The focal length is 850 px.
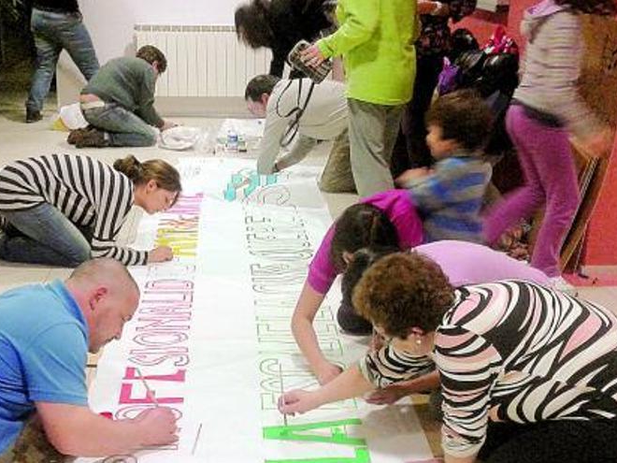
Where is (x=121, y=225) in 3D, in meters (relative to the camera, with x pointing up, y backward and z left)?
(0.02, -3.10, 0.69)

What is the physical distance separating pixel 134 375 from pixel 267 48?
11.8 feet

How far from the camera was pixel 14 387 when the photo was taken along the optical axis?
5.18 feet

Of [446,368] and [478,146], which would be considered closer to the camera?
[446,368]

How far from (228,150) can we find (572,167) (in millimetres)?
2493

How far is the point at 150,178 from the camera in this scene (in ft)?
9.87

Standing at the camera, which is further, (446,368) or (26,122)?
(26,122)

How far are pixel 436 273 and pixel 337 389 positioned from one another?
0.56 metres

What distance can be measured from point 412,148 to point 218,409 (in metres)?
1.97

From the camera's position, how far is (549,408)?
5.54ft

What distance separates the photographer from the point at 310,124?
4.18 metres

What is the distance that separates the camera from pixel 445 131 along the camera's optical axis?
2442mm

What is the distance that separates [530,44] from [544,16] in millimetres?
115

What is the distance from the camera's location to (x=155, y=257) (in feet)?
10.2

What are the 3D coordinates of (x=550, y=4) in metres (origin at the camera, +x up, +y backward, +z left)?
(0.73, -2.78, -0.77)

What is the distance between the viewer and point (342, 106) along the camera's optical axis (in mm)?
4113

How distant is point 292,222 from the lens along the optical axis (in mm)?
3669

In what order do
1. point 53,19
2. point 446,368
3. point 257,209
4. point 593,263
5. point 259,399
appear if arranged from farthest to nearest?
point 53,19 > point 257,209 > point 593,263 > point 259,399 > point 446,368

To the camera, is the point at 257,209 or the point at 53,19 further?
the point at 53,19

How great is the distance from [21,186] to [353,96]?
1306mm

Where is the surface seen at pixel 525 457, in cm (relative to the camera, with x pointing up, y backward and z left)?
(-45, -171, -43)

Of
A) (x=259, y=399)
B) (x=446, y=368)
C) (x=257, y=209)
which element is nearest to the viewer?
(x=446, y=368)

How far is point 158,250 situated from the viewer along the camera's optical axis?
312 centimetres
